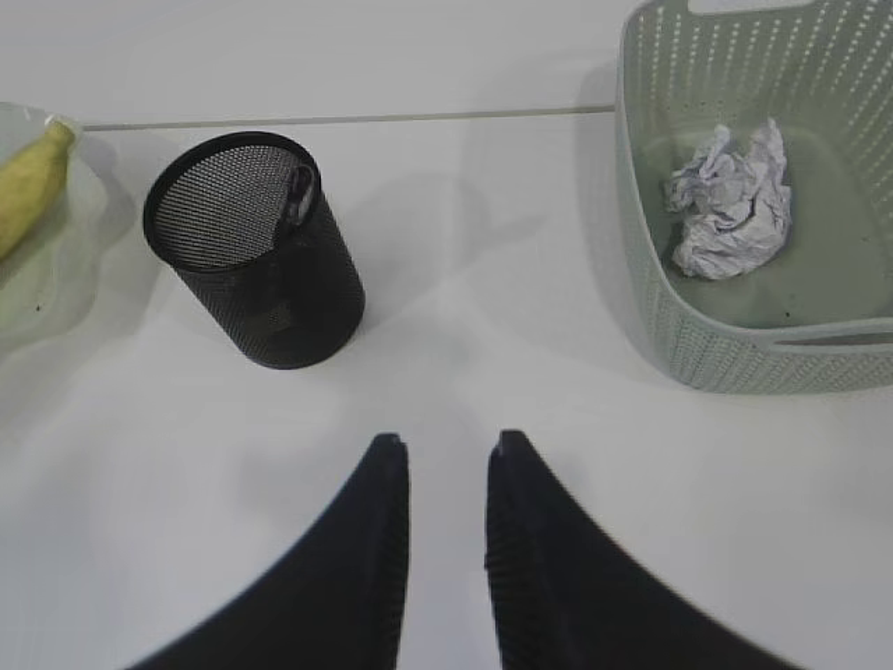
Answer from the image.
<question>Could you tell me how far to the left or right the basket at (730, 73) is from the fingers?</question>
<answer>Right: 17.3 cm.</answer>
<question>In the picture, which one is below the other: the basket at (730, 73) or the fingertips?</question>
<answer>The fingertips.</answer>
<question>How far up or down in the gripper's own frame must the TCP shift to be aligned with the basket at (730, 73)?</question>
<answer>Up: 3.2 cm.</answer>
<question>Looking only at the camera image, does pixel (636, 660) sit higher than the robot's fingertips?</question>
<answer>No.</answer>
